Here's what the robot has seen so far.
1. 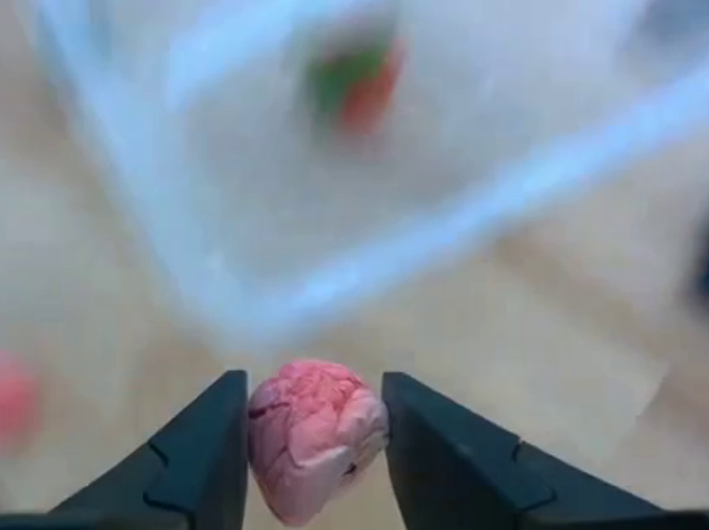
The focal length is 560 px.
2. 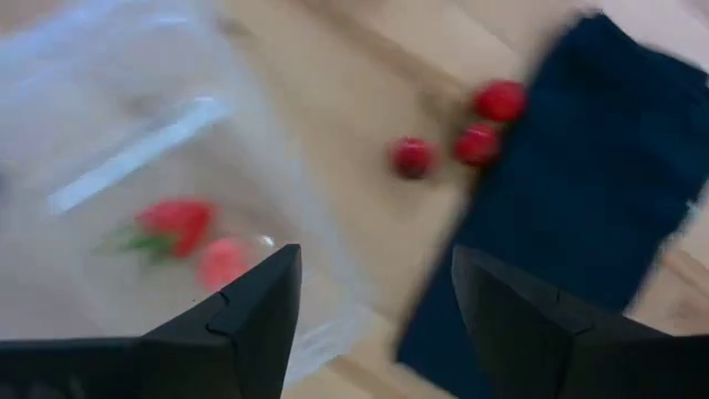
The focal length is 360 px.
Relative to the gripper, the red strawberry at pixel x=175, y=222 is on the left.
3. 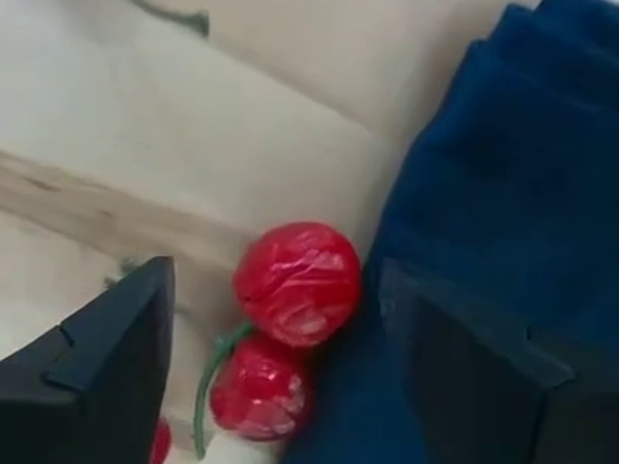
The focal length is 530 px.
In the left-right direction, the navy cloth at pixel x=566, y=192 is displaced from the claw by 59 mm right.
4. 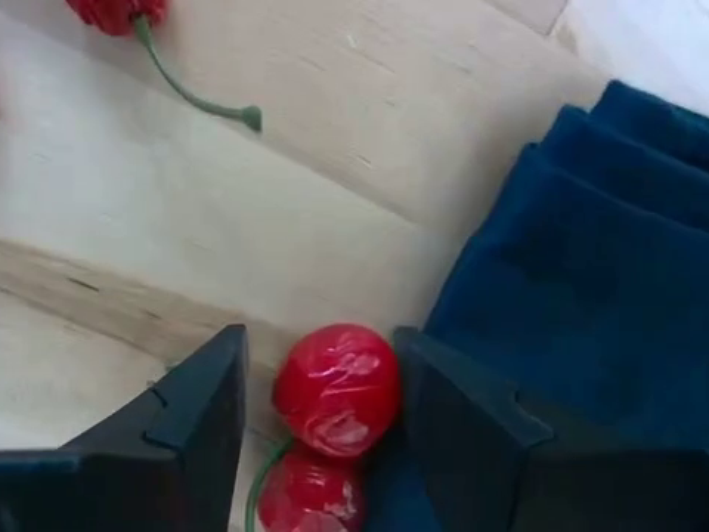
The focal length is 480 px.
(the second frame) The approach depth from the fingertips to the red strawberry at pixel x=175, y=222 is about 91 mm.
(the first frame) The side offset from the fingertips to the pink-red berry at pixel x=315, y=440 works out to 4 mm left.
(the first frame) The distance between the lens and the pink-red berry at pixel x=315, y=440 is 91 mm.
